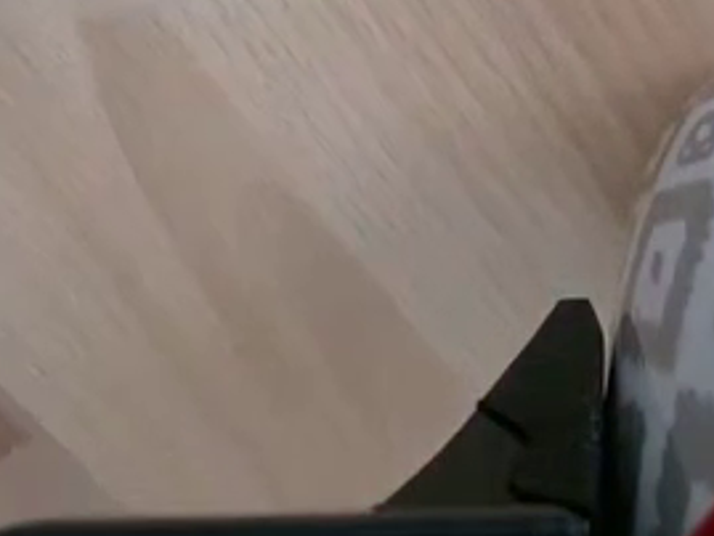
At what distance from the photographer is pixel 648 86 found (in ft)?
0.478

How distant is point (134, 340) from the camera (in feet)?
0.582

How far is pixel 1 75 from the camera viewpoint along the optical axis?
0.161 m

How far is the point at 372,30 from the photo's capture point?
0.149 m

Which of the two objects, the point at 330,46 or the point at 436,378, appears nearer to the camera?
the point at 330,46

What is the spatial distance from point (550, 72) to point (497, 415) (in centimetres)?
9.0

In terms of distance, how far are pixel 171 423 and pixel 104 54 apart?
0.072 metres

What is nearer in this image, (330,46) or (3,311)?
(330,46)

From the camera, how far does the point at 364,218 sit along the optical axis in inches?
6.39

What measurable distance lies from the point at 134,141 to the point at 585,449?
4.62 inches

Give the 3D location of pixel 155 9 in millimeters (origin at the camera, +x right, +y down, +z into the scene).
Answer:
(-34, -44, 153)

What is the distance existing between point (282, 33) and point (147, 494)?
3.87 inches

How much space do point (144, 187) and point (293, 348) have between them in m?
0.041

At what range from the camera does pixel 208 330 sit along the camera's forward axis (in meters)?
0.175

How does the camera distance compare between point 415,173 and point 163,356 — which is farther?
point 163,356

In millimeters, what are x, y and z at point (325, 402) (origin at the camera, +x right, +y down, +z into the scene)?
(-5, 26, 178)

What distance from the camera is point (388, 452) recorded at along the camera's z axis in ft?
0.591

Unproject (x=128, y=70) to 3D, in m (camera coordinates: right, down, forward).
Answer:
(-0.039, -0.035, 0.158)

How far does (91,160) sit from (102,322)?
0.032 m

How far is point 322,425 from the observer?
0.180 m

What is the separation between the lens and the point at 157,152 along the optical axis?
16.3 cm
